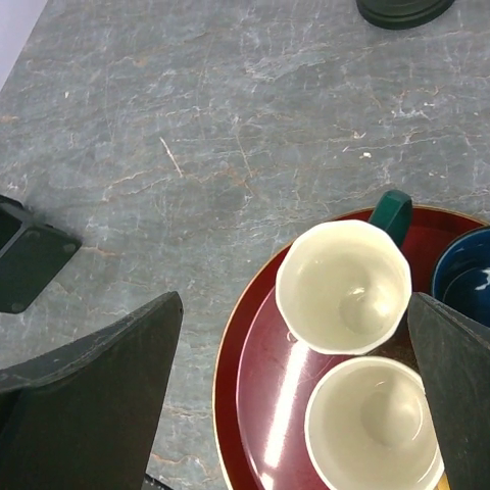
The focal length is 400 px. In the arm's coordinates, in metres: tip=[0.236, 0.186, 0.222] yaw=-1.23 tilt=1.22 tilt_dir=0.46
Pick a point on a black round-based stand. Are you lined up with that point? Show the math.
Black round-based stand: pixel (388, 14)
Spot straight below the gripper: (376, 346)
Gap right in the picture ≈ 0.041 m
Gap up in the picture ≈ 0.334 m
Picture right, in the arm's axes = (cos(yaw), sin(yaw)) = (cos(-1.23), sin(-1.23)) = (0.334, -0.942)
Picture up, in the arm's axes = (-sin(yaw), cos(yaw)) = (0.942, 0.334)
Move = gap right × picture right + gap up × picture up = 0.041 × (0.334, -0.942) + 0.334 × (0.942, 0.334) = (0.328, 0.073) m
New position = tip + move = (0.236, 0.186) + (0.328, 0.073) = (0.564, 0.259) m
Length of the move = √(0.328² + 0.073²) = 0.336 m
Lined up (within 0.02 m)? 0.336 ≥ 0.02, so no
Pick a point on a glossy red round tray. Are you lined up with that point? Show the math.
Glossy red round tray: pixel (267, 373)
Spot straight below the gripper: (376, 346)
Gap right in the picture ≈ -0.096 m
Gap up in the picture ≈ -0.020 m
Picture right, in the arm's axes = (cos(yaw), sin(yaw)) = (cos(-1.23), sin(-1.23)) = (0.334, -0.942)
Picture up, in the arm's axes = (-sin(yaw), cos(yaw)) = (0.942, 0.334)
Move = gap right × picture right + gap up × picture up = -0.096 × (0.334, -0.942) + (-0.020) × (0.942, 0.334) = (-0.051, 0.084) m
New position = tip + move = (0.236, 0.186) + (-0.051, 0.084) = (0.185, 0.270) m
Length of the move = √((-0.051)² + 0.084²) = 0.098 m
Lined up (within 0.02 m)? 0.098 ≥ 0.02, so no
